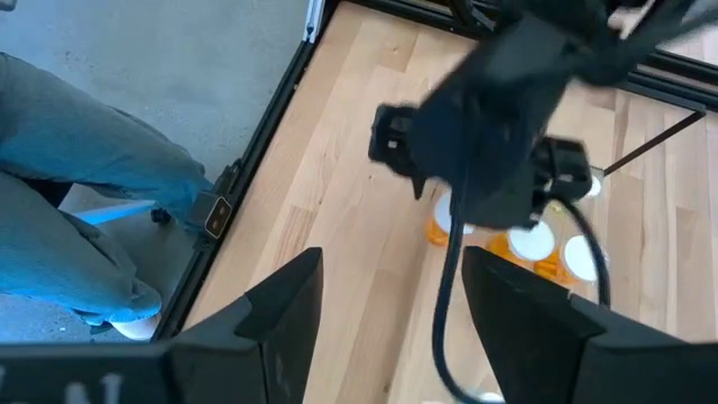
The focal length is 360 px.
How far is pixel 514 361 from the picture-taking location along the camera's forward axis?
78 millimetres

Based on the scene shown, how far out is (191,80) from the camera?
1494 mm

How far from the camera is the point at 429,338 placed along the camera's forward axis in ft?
1.255

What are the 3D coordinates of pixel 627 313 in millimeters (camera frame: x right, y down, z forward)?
(337, 141, 447)

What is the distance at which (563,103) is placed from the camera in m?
0.560

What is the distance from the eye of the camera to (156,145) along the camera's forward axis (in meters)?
0.864

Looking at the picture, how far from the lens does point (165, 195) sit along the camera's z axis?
3.095ft

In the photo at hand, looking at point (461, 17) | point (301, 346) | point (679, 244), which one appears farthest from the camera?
point (461, 17)

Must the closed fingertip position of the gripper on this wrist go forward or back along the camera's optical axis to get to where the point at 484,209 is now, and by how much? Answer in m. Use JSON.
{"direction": "forward", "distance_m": 0.127}

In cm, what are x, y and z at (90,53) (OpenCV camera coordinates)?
(-113.4, -62.5, 152.1)

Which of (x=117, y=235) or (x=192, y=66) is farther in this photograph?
(x=192, y=66)

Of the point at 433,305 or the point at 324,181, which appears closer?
the point at 433,305

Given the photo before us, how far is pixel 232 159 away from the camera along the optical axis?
1.371m

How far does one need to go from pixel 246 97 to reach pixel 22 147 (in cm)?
91.0

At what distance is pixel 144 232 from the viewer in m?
1.258

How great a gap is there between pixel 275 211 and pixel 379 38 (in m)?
0.331

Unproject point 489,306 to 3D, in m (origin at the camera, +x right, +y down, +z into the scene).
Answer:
(0.032, 0.026, 0.087)

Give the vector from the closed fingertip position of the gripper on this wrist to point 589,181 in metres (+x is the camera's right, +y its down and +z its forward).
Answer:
(0.171, -0.034, 0.173)

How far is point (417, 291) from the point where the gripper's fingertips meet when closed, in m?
0.308

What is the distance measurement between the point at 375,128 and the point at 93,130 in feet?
2.304

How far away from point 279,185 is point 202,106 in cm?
115.4

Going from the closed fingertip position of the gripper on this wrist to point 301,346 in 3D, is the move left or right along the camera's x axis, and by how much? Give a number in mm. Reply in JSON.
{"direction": "left", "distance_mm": 24}

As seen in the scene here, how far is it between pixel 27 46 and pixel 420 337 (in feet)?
6.631

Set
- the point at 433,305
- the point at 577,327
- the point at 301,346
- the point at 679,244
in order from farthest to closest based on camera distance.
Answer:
1. the point at 679,244
2. the point at 433,305
3. the point at 301,346
4. the point at 577,327

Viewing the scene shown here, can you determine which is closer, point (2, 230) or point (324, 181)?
point (324, 181)

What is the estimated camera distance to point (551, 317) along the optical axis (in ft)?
0.213

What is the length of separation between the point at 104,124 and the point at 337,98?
0.535 m
